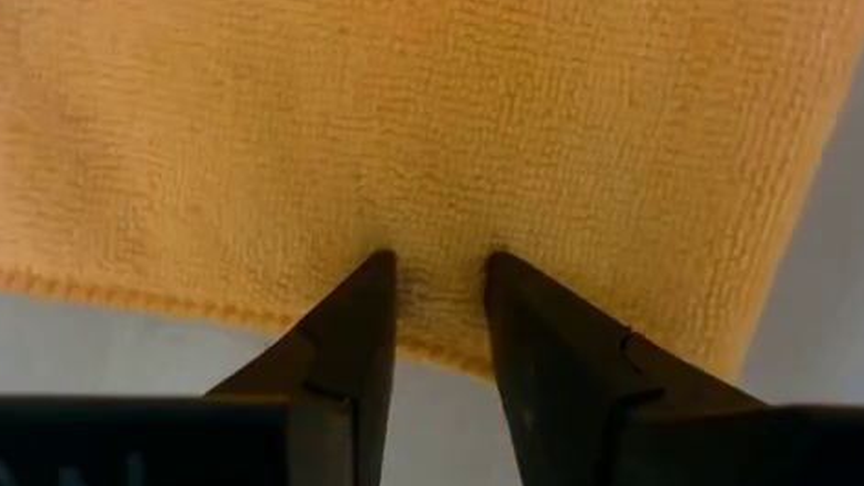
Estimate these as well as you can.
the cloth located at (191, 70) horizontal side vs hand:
Left
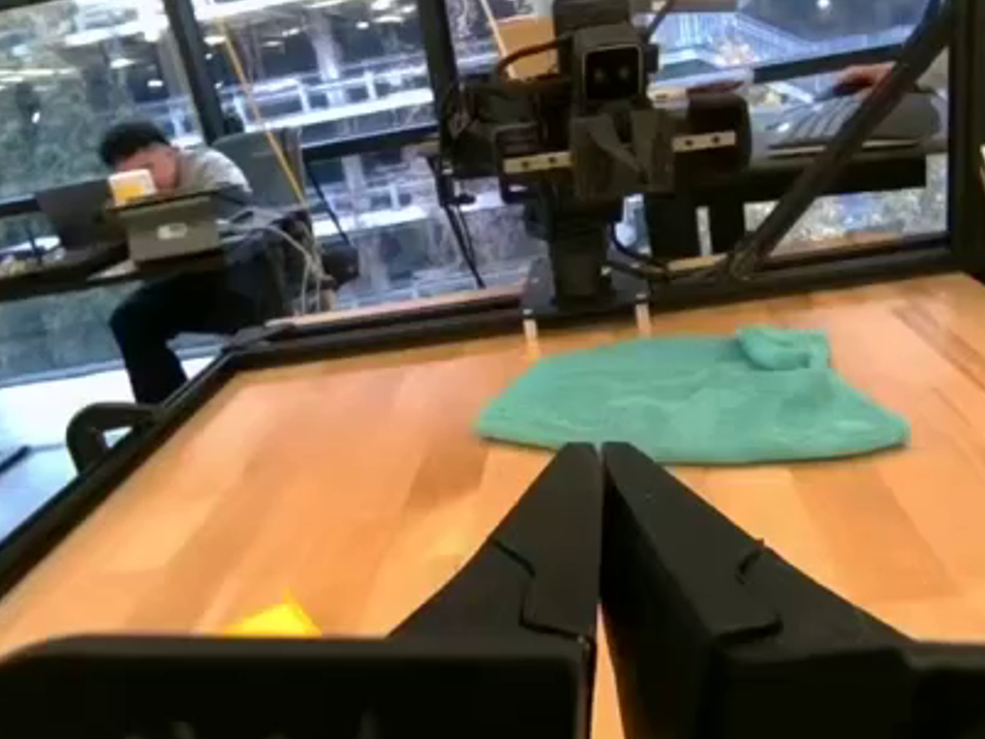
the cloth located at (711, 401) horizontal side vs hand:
Right
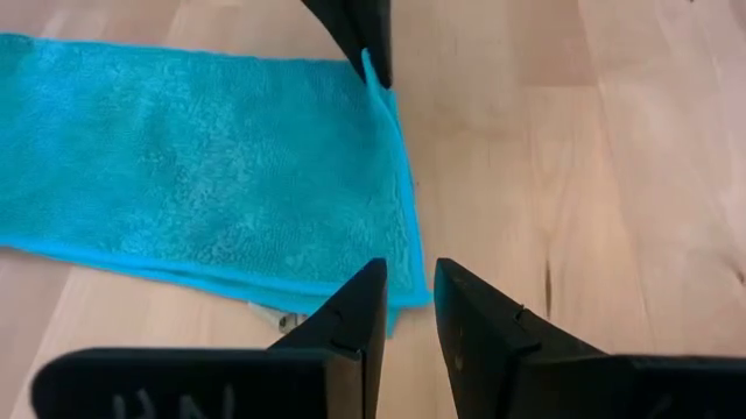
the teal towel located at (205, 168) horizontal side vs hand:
Left
